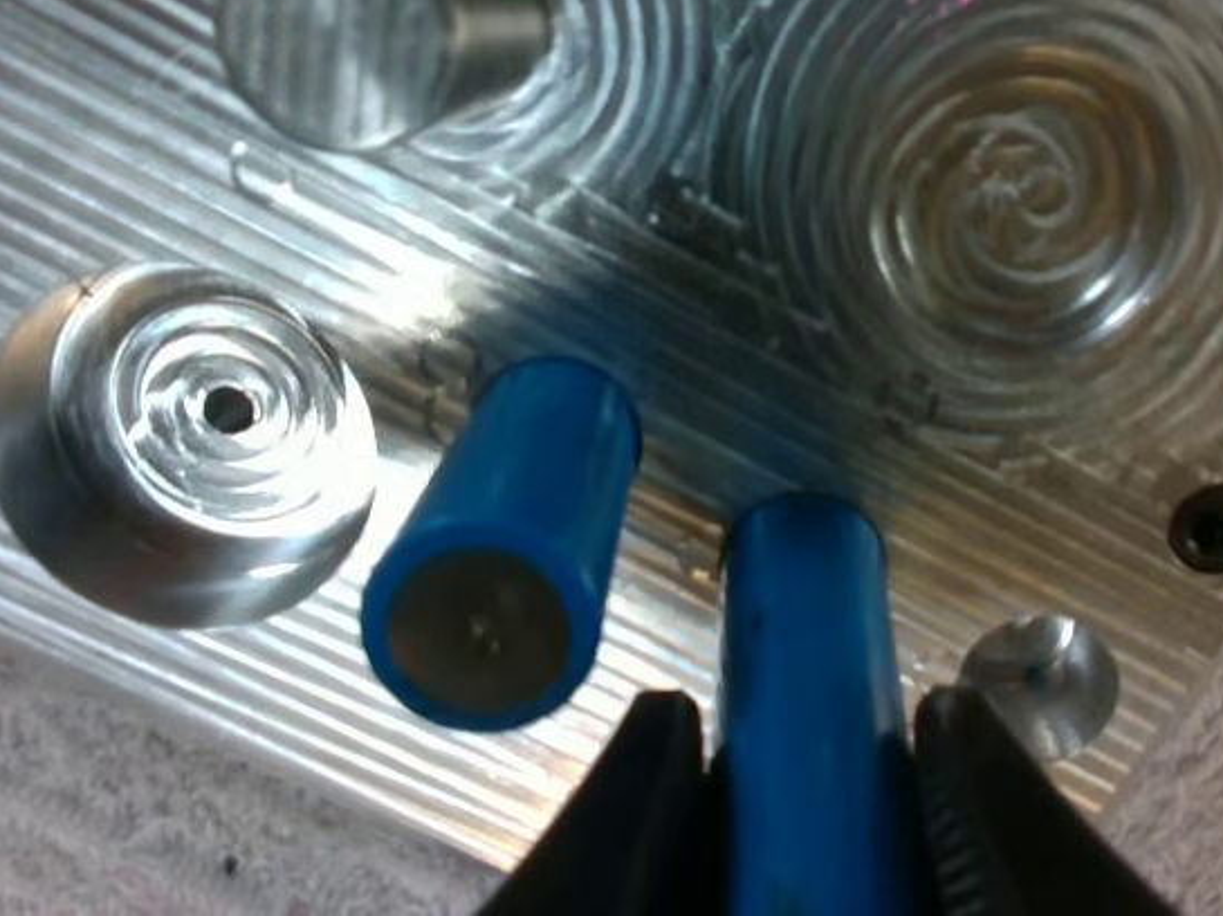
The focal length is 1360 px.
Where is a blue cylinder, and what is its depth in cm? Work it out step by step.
Location: (483, 602)
Endpoints: (424, 491), (605, 600)
Apparent size = sqrt((605 - 424)^2 + (600 - 491)^2) = 211 px
True size ≈ 1.7 cm
Distance = focal length * true size / apparent size = 1360 * 1.7 / 211 = 11.0 cm
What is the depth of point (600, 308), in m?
0.14
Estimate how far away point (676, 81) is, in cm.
13.4
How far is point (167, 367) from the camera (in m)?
0.15
